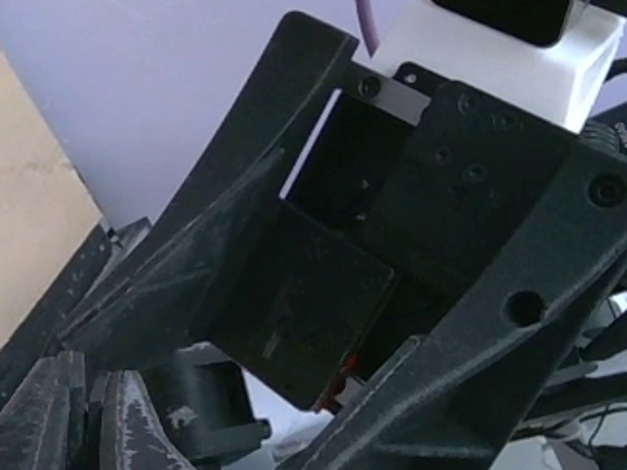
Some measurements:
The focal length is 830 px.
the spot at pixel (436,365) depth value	183 millimetres
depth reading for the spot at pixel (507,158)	220 millimetres
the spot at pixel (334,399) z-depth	238 millimetres
